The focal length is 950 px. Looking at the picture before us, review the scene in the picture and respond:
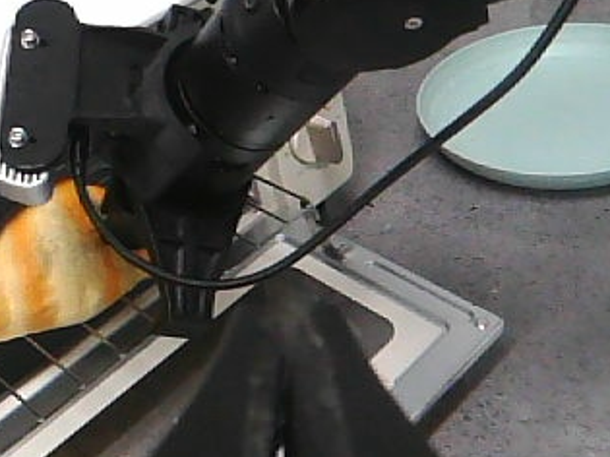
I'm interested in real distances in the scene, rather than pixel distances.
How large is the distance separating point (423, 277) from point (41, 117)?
0.297 m

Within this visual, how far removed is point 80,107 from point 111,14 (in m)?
0.127

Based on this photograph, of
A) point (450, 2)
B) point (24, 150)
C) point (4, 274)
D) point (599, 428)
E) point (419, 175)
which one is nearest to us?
point (450, 2)

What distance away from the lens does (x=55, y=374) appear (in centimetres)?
50.5

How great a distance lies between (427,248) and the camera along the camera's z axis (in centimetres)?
59.7

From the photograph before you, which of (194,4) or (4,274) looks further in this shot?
(194,4)

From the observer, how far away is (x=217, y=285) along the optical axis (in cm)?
38.4

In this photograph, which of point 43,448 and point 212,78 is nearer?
point 212,78

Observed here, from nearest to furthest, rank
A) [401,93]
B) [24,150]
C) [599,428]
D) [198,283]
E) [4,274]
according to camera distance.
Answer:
[24,150]
[198,283]
[4,274]
[599,428]
[401,93]

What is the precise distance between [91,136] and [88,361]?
182 millimetres

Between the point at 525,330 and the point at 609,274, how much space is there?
6.4 cm

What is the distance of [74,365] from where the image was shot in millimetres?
507

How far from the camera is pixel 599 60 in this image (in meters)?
0.715

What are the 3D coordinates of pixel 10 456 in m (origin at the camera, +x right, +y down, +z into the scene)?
(-0.140, 0.106, 0.471)

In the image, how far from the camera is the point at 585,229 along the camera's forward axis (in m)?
0.586

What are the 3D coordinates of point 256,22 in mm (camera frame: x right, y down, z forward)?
(-16, -70, 319)

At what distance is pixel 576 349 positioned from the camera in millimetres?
517

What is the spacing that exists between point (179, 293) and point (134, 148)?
2.42 inches

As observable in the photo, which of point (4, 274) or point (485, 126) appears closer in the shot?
point (4, 274)

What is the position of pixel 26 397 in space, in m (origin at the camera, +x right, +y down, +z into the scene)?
(-0.140, 0.084, 0.496)

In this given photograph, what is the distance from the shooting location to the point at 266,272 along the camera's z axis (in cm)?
41.8

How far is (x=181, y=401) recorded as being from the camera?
1.744 ft

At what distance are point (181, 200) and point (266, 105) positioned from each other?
6.8 cm
